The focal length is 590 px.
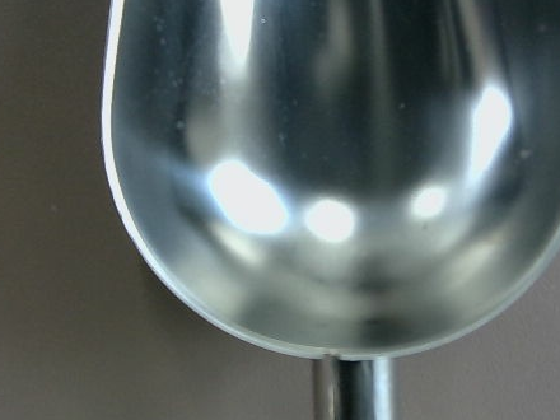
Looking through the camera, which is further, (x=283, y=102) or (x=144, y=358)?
(x=144, y=358)

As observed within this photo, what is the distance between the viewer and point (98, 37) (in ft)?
0.522

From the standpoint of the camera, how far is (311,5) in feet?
0.451

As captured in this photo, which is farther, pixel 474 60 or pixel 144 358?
pixel 144 358

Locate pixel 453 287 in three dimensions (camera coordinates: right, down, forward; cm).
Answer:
(3.9, 1.7, 12.9)

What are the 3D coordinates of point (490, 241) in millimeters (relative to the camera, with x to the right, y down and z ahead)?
(47, 7, 129)

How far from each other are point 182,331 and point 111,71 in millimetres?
79

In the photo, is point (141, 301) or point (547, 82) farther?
point (141, 301)

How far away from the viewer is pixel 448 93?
0.132m

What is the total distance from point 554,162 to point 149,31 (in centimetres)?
9.2

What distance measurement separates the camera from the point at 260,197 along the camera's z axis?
134 mm

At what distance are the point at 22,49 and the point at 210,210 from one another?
7.6 cm

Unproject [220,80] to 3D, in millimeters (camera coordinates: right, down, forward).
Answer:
(-13, -29, 133)

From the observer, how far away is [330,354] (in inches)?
4.71

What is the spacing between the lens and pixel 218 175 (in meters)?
0.131

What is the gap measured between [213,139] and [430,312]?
2.41 inches

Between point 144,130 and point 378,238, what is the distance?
57 mm

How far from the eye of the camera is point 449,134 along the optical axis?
0.132 m

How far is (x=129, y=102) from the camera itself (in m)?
0.126

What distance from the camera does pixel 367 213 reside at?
5.33 inches

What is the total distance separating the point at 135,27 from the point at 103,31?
0.037 meters
